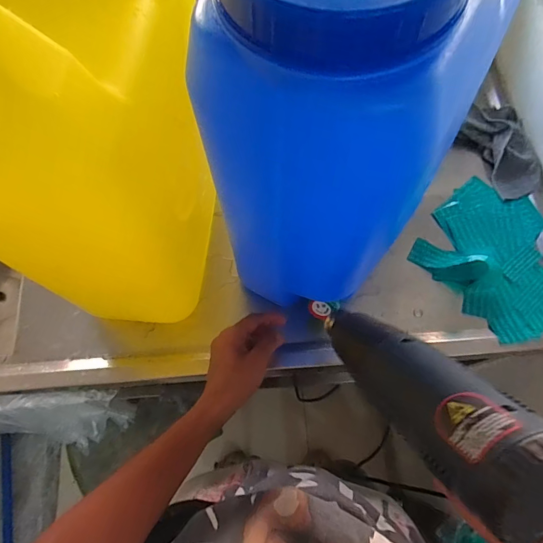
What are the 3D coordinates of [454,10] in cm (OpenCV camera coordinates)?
(8.2, -11.7, 18.4)

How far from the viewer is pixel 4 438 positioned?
1142mm

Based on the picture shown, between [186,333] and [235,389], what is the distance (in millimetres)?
162

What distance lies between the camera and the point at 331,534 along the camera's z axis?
0.335 meters

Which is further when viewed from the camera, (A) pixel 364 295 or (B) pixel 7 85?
(A) pixel 364 295

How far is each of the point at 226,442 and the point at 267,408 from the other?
178 mm

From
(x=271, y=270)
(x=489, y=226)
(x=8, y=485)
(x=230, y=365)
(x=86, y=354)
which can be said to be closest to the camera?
(x=230, y=365)

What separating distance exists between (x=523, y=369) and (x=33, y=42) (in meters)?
0.726

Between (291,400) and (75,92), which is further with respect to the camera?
(291,400)

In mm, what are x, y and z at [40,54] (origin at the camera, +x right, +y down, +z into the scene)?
(-125, -116, 211)

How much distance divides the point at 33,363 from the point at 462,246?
634mm

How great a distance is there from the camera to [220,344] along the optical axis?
1.470ft

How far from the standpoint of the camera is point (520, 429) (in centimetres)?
22.2

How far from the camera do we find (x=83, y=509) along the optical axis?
337 mm

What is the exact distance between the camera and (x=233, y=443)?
49.76 inches

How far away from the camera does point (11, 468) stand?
1150mm

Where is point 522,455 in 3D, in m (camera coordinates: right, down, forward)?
(0.134, 0.100, 0.208)

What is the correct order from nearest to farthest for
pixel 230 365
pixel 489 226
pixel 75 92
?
pixel 75 92, pixel 230 365, pixel 489 226

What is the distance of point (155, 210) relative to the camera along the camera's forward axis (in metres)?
0.355

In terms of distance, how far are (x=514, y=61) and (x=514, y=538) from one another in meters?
0.724

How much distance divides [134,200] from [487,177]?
0.559 metres

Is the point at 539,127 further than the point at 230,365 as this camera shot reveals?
Yes

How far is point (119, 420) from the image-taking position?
1.156m
